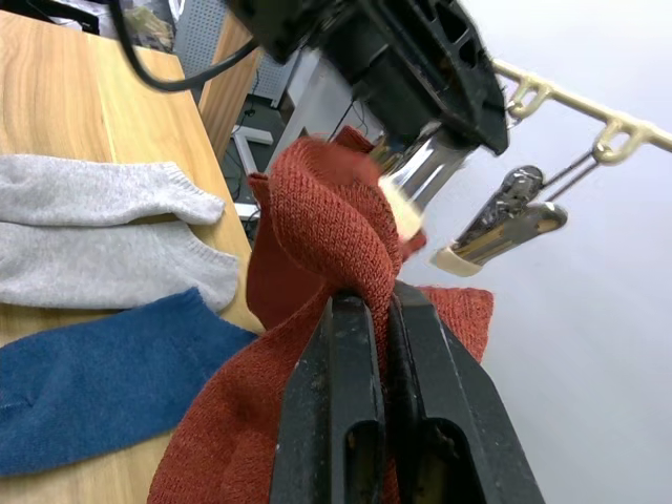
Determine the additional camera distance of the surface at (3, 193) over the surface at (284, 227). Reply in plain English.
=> By about 7.6 inches.
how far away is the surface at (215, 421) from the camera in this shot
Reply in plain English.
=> It's 4.3 inches away.
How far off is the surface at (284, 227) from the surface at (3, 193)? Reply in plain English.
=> Straight line: 11.7 inches.
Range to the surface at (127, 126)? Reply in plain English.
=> Close to 16.3 inches.
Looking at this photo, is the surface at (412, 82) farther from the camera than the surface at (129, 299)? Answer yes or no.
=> No
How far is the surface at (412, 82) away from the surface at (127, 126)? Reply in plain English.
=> Around 14.8 inches.
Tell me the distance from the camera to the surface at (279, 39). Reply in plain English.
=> Depth: 5.8 inches.
